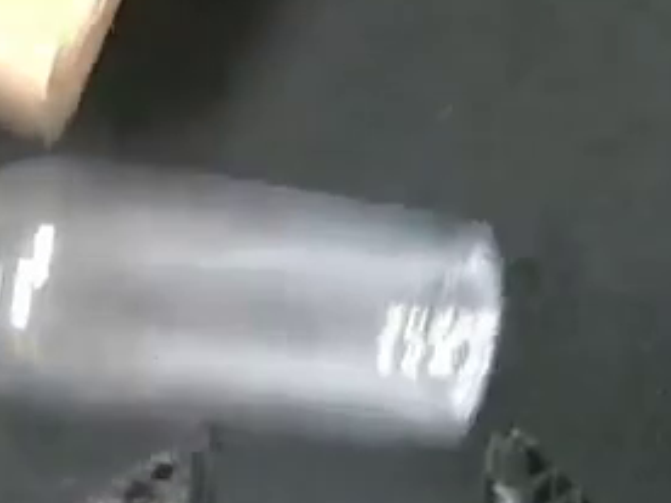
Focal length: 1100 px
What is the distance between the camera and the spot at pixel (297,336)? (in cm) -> approximately 22.6 centimeters
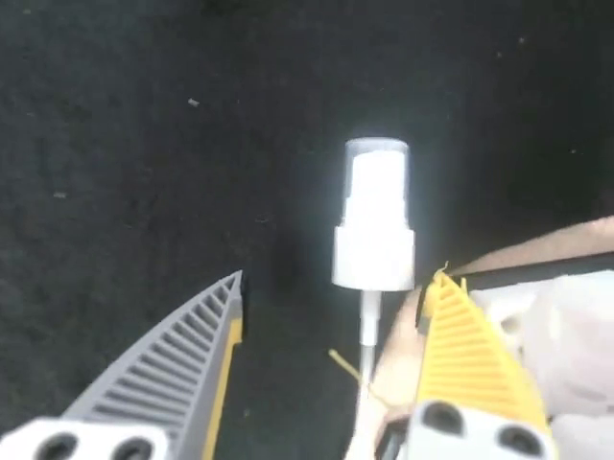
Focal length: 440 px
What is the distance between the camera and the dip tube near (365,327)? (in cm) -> approximately 13.2 centimeters
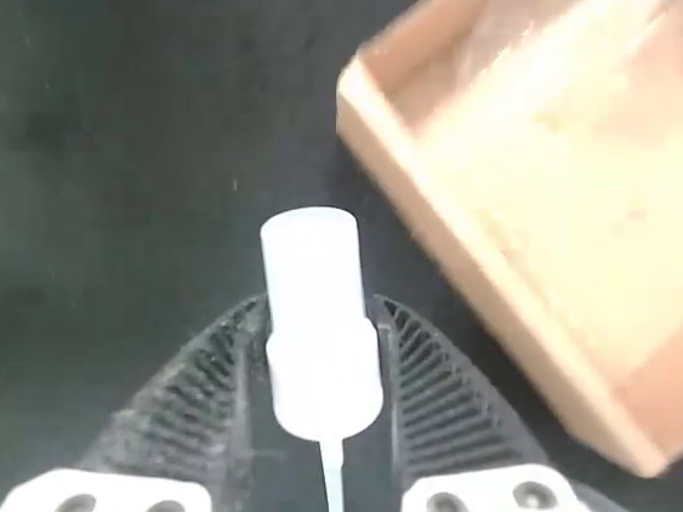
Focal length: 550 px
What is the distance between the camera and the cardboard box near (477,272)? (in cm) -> approximately 17.5 centimeters
